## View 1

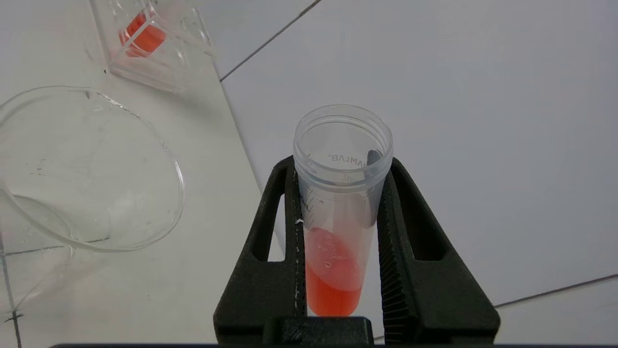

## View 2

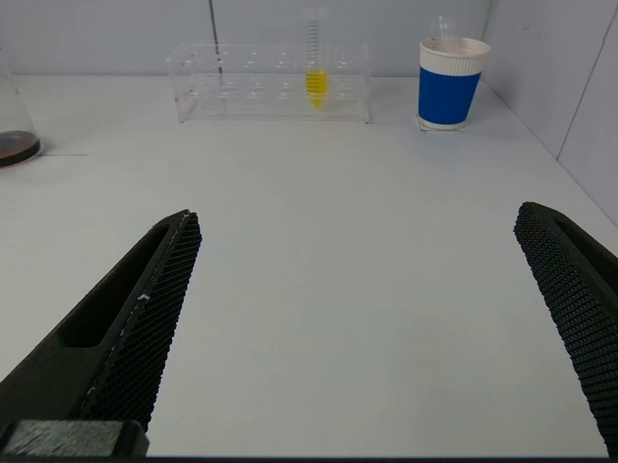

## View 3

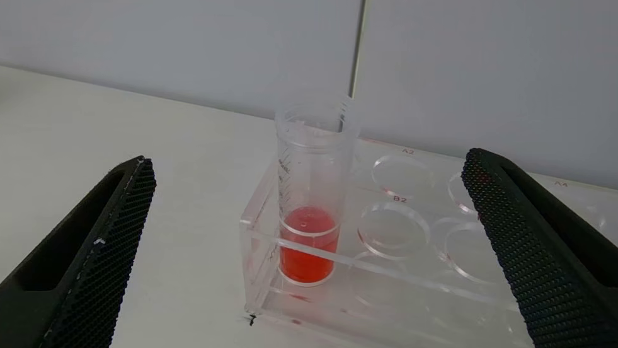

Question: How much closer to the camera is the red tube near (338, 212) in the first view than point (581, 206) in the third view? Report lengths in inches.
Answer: 7.3 in

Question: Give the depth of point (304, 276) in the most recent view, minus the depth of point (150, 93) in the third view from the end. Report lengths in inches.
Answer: -5.5 in

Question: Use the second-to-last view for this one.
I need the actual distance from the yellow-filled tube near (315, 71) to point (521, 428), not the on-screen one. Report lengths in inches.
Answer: 16.7 in

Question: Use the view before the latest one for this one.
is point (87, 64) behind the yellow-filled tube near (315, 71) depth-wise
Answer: Yes

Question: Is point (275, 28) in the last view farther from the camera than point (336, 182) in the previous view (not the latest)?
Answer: No

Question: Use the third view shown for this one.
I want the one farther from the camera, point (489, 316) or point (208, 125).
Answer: Point (208, 125)

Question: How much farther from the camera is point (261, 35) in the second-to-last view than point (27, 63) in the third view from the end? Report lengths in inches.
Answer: 15.6 in

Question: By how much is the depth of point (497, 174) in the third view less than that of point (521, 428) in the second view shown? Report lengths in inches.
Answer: 3.9 in

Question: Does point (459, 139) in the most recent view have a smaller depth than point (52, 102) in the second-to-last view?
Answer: Yes

